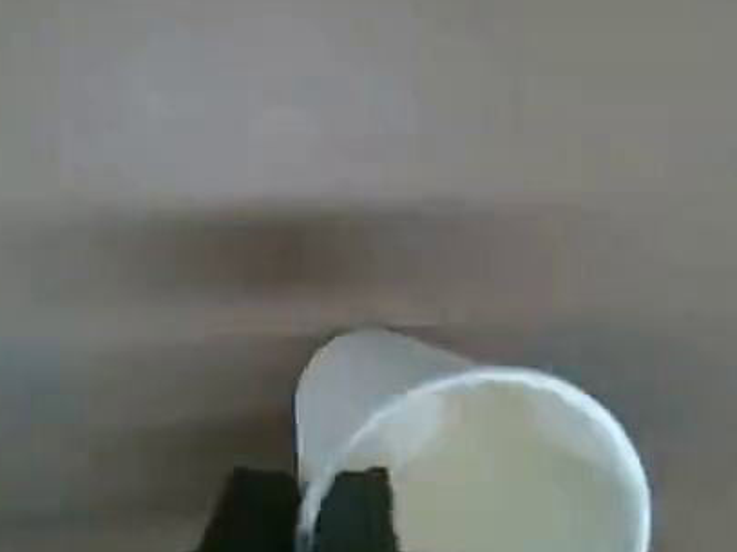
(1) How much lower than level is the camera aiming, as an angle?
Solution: 79 deg
